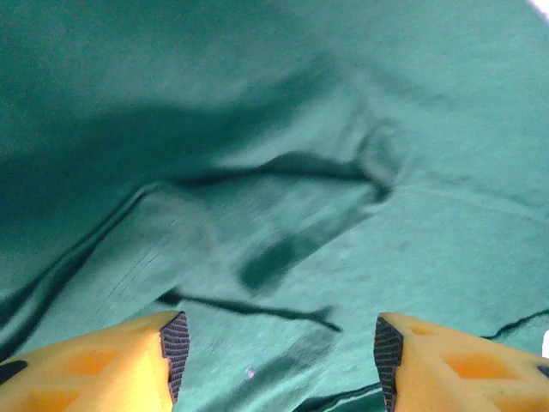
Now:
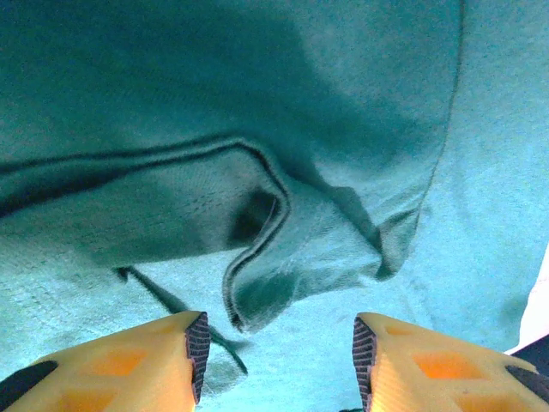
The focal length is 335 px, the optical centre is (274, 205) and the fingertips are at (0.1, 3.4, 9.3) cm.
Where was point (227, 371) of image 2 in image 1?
[323, 336]
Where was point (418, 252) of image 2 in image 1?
[419, 155]
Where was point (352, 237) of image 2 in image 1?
[317, 186]
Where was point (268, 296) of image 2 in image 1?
[269, 266]
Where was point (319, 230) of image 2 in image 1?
[267, 202]
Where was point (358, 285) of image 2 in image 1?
[367, 216]
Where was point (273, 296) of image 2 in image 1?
[273, 264]
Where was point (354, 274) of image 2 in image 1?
[355, 209]
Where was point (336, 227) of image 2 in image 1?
[290, 189]
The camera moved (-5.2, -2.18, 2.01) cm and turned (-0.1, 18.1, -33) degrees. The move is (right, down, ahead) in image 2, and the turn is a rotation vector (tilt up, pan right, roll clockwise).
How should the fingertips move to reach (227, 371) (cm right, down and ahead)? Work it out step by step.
Match in image 1: (323, 336)
Lens distortion: small
With the camera's turn undone = (323, 336) rotated by (0.1, -18.1, 33) degrees = (139, 316)
Parallax in x = 139 - 227 = -88 px
Pixels from centre = 139 - 274 = -135 px
Depth = (focal length · move right - pixels from centre · move ahead) / parallax = (335 · (-5.2) - (-135) · 2.01) / (-88) = (-1742 - (-271.35)) / (-88) = -1470.65 / (-88) = 16.7 cm
Right of the camera = (x - centre x) · depth / focal length = (227 - 274) · 16.7 / 335 = -2.3 cm
Down from the camera = (y - centre y) · depth / focal length = (371 - 205) · 16.7 / 335 = 8.3 cm
Offset = (right, down, depth) - fingertips = (-2.3, 8.3, 16.7) - (0.1, 3.4, 9.3) = (-2.4, 4.9, 7.4) cm
Would the fingertips close on that exact spot? no
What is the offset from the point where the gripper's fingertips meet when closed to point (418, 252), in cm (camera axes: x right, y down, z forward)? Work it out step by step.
Match in image 1: (419, 155)
Lens distortion: small
With the camera's turn undone = (419, 155) rotated by (0.1, -18.1, 33) degrees = (314, 210)
Parallax in x = 314 - 418 = -104 px
Pixels from centre = 314 - 274 = 40 px
Depth = (focal length · move right - pixels from centre · move ahead) / parallax = (335 · (-5.2) - 40 · 2.01) / (-104) = (-1742 - 80.4) / (-104) = -1822.4 / (-104) = 17.5 cm
Right of the camera = (x - centre x) · depth / focal length = (418 - 274) · 17.5 / 335 = 7.5 cm
Down from the camera = (y - centre y) · depth / focal length = (252 - 205) · 17.5 / 335 = 2.5 cm
Offset = (right, down, depth) - fingertips = (7.5, 2.5, 17.5) - (0.1, 3.4, 9.3) = (7.4, -0.9, 8.2) cm
Would the fingertips close on that exact spot? no
